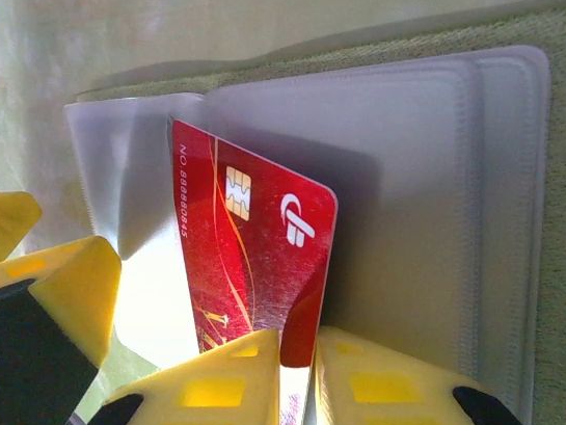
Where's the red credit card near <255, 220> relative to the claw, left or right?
Left
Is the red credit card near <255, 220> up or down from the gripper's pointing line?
Up
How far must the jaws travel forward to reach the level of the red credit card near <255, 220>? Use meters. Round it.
0.02 m
